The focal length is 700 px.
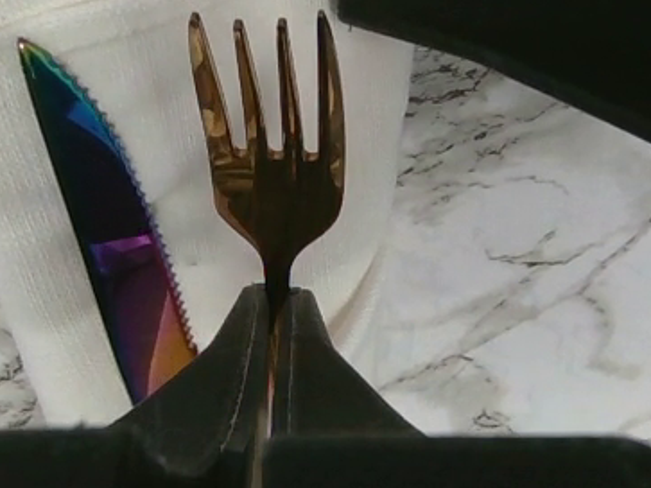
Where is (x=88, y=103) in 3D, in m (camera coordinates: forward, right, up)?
(0.131, -0.045, 0.027)

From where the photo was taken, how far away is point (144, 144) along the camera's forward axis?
0.463 feet

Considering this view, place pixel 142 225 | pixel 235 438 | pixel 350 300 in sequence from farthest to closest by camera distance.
pixel 350 300, pixel 142 225, pixel 235 438

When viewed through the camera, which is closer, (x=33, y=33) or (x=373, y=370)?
(x=33, y=33)

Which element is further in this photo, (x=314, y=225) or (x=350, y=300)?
(x=350, y=300)

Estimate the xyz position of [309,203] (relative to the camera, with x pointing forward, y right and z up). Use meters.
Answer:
(0.132, -0.003, 0.008)

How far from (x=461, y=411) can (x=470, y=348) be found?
3.0cm

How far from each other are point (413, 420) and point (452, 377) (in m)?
0.022

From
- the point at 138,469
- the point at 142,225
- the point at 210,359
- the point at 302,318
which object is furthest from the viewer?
the point at 142,225

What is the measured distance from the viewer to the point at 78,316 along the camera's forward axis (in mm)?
154

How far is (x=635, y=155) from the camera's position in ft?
0.613

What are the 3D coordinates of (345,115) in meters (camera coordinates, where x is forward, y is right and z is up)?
(0.148, 0.004, 0.027)

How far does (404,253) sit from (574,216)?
0.161ft

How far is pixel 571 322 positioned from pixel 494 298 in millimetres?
32

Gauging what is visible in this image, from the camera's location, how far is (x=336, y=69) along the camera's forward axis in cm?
13.2

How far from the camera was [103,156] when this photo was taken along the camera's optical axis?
0.137 m

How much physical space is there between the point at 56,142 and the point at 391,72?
69mm

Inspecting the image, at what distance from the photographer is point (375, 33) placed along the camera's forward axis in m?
0.141

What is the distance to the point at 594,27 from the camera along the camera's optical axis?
0.102 m

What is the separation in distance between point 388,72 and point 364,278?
5.6cm

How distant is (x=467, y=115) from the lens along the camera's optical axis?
0.167 m

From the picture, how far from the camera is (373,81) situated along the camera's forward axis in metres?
0.147

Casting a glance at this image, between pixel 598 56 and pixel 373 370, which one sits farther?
pixel 373 370
